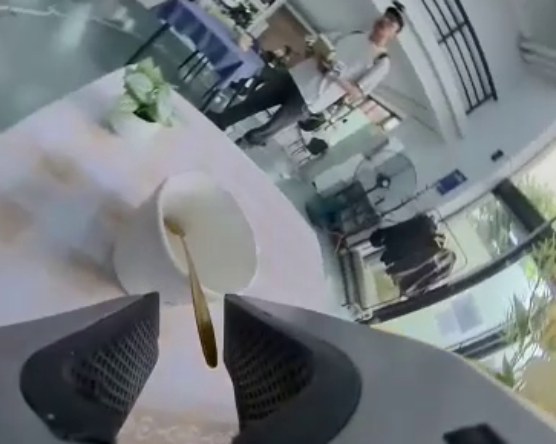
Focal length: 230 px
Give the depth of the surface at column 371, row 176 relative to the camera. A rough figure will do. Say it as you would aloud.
thirteen feet
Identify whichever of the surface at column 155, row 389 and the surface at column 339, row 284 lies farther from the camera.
the surface at column 339, row 284
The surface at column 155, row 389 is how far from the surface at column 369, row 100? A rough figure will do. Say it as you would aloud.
twenty-four feet
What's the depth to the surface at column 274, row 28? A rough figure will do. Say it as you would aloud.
nineteen feet
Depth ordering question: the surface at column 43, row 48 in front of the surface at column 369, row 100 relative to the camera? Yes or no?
yes
